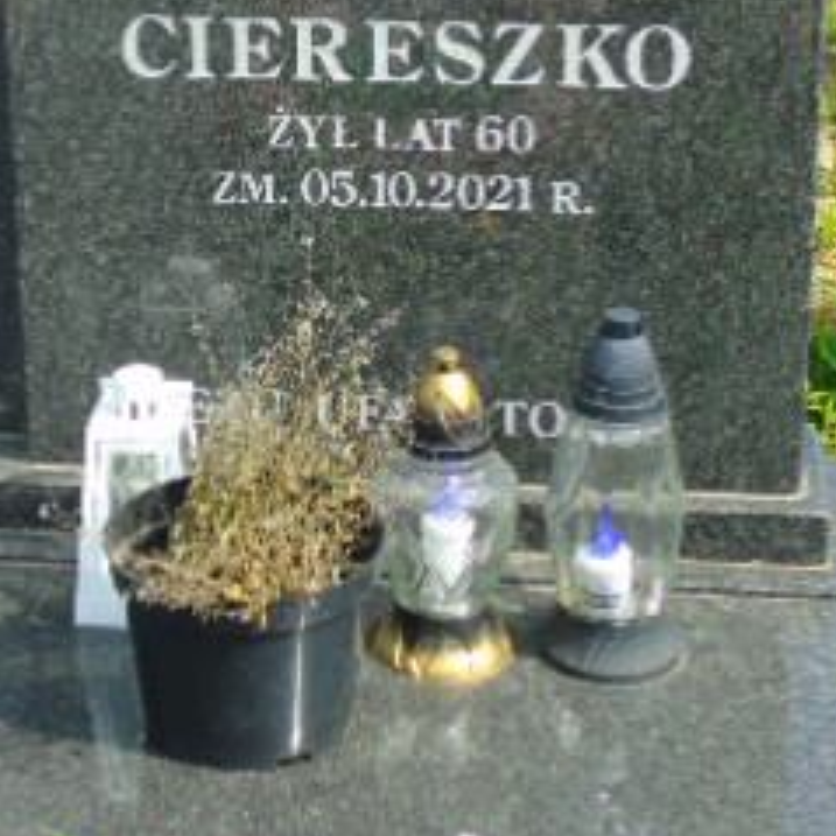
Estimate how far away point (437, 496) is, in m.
2.036
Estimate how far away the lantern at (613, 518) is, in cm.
181.4
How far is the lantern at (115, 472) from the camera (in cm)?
219.5
